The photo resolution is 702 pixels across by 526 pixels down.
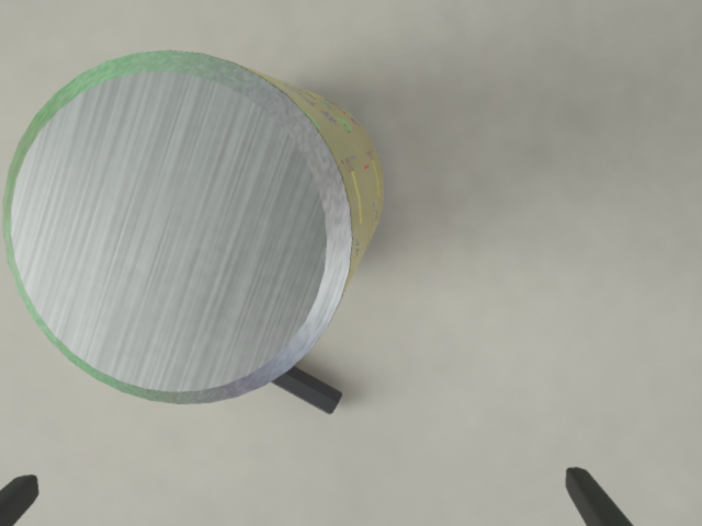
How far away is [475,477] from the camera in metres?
0.261

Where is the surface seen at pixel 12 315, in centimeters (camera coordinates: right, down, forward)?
(-12.5, 1.9, 26.8)

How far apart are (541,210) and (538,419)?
0.244 ft

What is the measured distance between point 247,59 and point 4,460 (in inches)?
7.01

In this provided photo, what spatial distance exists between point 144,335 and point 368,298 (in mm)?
128

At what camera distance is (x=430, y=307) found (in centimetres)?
25.2

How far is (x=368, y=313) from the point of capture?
254mm

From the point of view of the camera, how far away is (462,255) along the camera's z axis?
247mm

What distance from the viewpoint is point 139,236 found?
0.427 feet

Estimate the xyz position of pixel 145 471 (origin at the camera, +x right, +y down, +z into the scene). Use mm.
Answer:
(-78, 79, 274)

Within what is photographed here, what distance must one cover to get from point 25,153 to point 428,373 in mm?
164

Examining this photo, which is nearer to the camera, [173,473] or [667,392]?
[667,392]

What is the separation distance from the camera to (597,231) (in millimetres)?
242

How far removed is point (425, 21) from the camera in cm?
23.5

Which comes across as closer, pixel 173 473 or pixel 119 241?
pixel 119 241

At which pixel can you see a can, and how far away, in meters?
[188, 223], 0.129 meters

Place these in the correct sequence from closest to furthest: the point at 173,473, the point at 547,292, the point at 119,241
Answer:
the point at 119,241
the point at 547,292
the point at 173,473

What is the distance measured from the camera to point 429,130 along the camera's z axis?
0.791 feet
